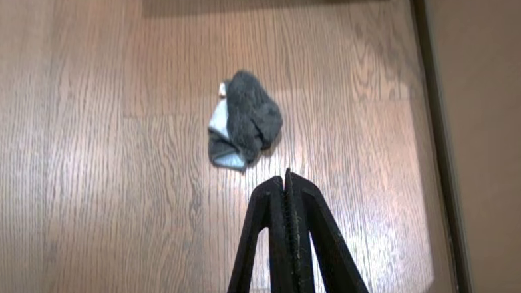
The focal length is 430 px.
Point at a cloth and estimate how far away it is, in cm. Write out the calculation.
Pixel: (243, 120)
Edge pixels: (232, 170), (258, 79)
Size in pixels = sqrt((258 - 232)**2 + (170 - 79)**2) = 95 px
Physical size ~ 14.6 cm
Depth = focal length * physical size / size in pixels = 430 * 14.6 / 95 = 66.1 cm
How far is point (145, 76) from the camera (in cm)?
72.9
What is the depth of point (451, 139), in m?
0.620
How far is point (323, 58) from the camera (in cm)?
72.7
